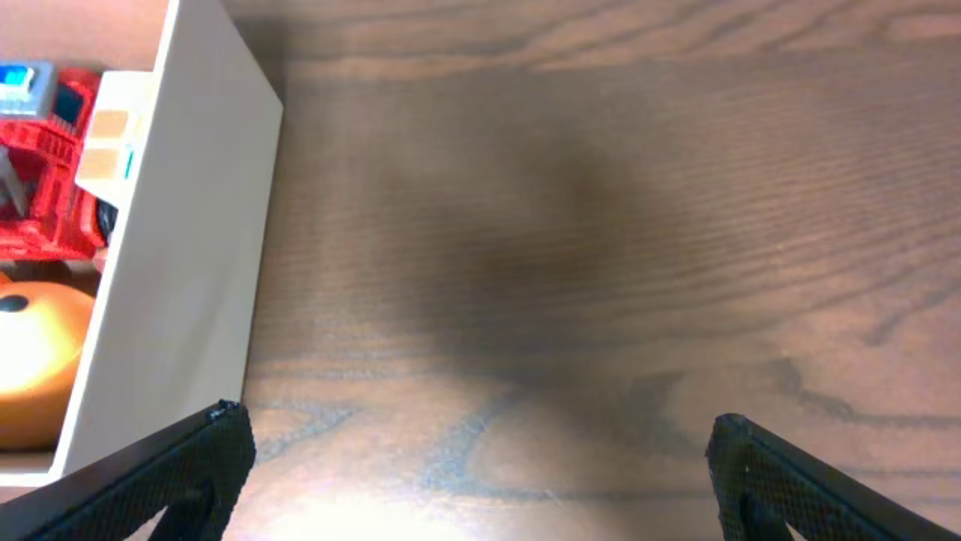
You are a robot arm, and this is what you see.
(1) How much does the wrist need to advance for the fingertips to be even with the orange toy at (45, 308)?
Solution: ~8.5 cm
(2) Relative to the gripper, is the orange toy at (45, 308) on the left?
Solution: yep
